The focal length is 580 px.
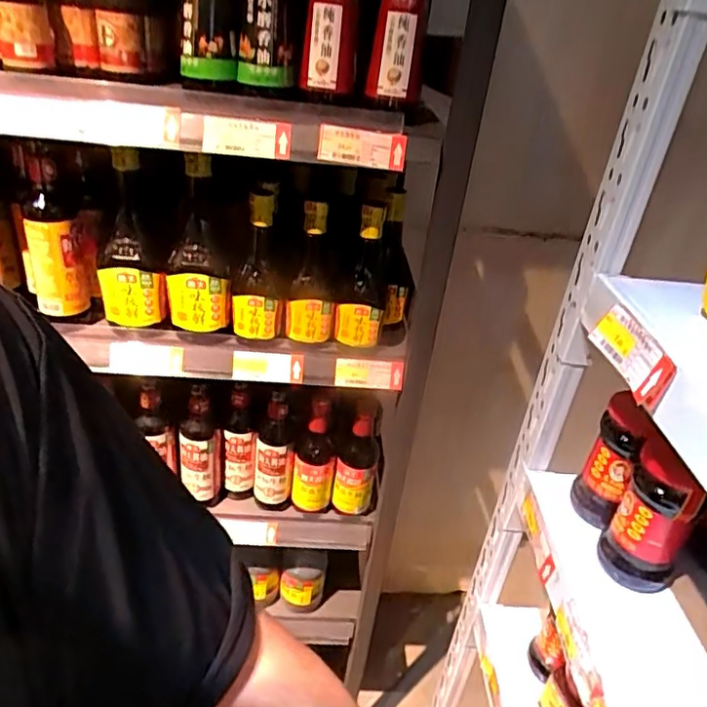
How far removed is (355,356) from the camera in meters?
0.82

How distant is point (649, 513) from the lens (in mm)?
493

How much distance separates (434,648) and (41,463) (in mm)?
1789

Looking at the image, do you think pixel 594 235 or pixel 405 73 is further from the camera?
pixel 405 73

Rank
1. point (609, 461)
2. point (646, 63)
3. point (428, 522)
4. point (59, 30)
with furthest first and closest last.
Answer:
1. point (428, 522)
2. point (59, 30)
3. point (609, 461)
4. point (646, 63)

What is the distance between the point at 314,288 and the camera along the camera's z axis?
0.77 meters

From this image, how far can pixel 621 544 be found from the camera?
1.703 ft

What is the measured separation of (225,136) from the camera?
2.079 ft

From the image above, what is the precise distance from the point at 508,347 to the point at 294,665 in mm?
1126

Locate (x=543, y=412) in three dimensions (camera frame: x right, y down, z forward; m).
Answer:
(0.203, 0.063, 0.620)

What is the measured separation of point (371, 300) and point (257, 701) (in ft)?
1.77

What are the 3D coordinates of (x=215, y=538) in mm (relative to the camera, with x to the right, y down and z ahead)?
(-85, 113, 353)

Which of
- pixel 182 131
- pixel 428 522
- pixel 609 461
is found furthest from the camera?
pixel 428 522

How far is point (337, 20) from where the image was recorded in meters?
0.64

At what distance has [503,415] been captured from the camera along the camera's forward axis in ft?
4.78

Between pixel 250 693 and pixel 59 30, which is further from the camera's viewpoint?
pixel 59 30

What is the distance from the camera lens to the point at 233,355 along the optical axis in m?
0.79

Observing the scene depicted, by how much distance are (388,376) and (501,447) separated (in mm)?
794

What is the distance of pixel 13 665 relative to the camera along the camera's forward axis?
21.9 cm

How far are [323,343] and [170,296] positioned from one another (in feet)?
0.70

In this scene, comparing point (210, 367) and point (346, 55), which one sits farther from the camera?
point (210, 367)

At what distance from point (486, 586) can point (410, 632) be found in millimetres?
1148

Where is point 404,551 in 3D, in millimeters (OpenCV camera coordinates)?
(156, 609, 1782)
